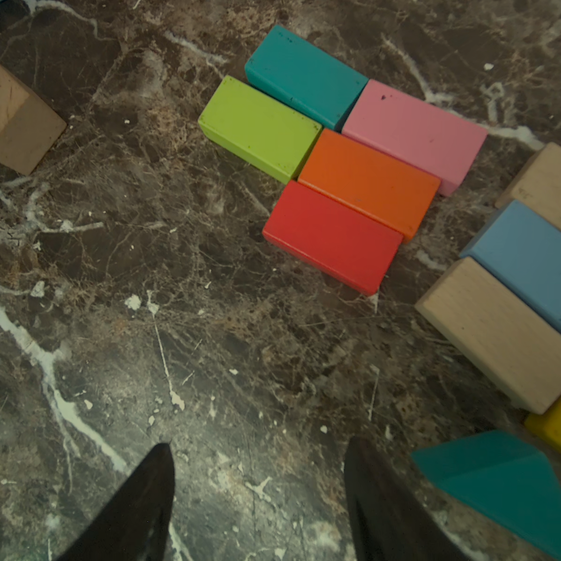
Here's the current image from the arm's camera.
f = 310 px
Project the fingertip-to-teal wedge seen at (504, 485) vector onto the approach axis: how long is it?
The teal wedge seen at (504, 485) is 7 mm ahead.
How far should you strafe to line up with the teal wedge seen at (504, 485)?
It comes to 86 mm right.
